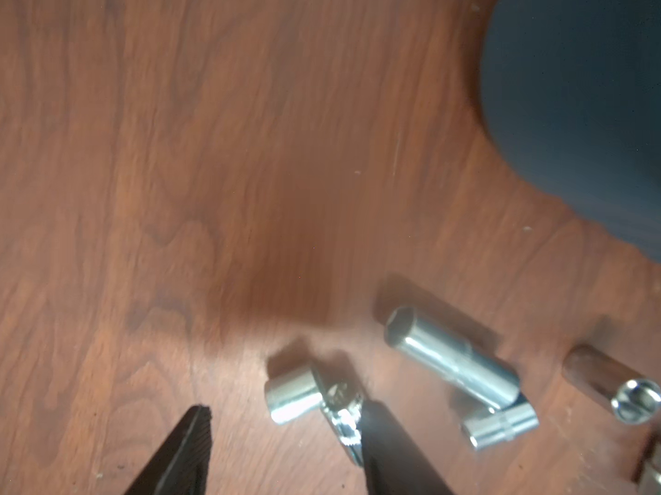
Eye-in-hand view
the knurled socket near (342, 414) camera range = 113 mm
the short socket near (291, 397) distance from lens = 111 mm
